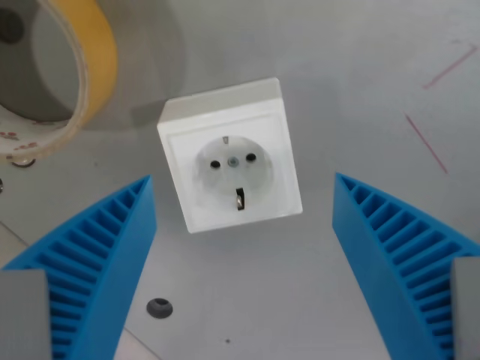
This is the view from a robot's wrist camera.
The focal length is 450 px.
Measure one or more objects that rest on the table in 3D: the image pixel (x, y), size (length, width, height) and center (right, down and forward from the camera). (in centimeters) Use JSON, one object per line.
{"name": "white power socket", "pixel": [229, 153], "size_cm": [6.2, 6.0, 4.9], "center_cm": [-0.4, -1.5, 24.2]}

